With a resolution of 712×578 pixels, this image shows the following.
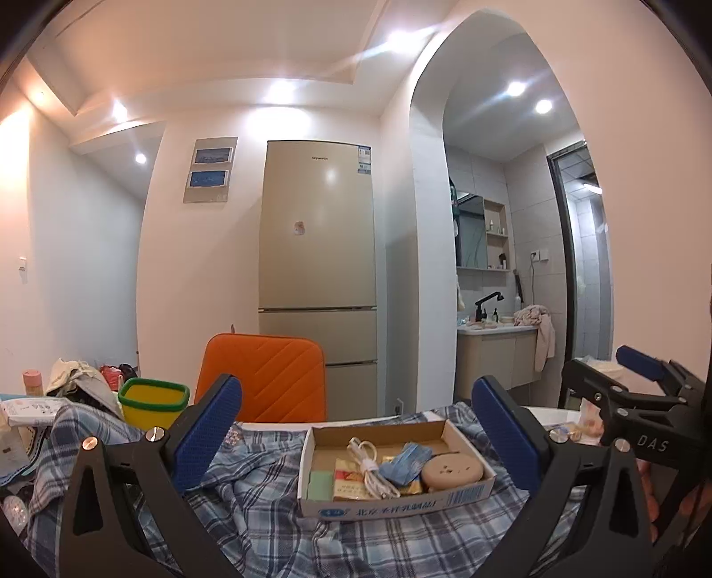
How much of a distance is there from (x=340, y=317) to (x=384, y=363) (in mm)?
736

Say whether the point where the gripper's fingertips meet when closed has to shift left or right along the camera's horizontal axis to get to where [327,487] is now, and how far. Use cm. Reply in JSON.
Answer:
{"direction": "left", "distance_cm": 3.5}

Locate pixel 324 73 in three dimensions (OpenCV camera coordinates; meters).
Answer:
(-0.199, -1.469, 1.345)

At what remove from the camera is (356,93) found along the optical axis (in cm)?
155.2

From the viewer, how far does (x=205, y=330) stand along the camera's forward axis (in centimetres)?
148.1

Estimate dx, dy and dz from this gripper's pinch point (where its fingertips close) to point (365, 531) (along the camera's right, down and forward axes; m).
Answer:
(0.012, 0.223, 0.086)

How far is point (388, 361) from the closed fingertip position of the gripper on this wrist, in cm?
167.1

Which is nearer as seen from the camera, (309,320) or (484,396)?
(484,396)

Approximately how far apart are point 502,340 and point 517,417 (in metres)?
1.641

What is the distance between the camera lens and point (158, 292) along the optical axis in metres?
1.407

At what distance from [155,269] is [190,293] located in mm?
318

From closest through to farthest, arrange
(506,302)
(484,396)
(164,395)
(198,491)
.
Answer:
(484,396) → (198,491) → (164,395) → (506,302)

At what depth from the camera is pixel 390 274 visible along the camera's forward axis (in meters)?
1.733

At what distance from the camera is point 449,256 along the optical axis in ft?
4.624

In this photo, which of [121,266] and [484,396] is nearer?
[484,396]

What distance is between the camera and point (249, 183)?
5.149 ft

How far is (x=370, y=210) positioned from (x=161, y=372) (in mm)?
1599

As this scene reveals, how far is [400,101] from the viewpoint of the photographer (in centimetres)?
144.4

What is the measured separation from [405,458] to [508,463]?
269 mm

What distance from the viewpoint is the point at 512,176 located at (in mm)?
2012

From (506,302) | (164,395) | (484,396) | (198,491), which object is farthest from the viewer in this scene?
(506,302)

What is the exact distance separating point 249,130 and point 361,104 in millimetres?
838

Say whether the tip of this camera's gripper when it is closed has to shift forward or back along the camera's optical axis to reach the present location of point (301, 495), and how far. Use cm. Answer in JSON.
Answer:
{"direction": "forward", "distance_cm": 10.9}

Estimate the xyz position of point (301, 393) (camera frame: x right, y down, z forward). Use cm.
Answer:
(-11.9, 21.7, 57.9)

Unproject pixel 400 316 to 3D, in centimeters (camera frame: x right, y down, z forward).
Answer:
(26.7, 11.3, 157.9)

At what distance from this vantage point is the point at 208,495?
0.755 feet

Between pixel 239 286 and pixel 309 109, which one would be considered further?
pixel 309 109
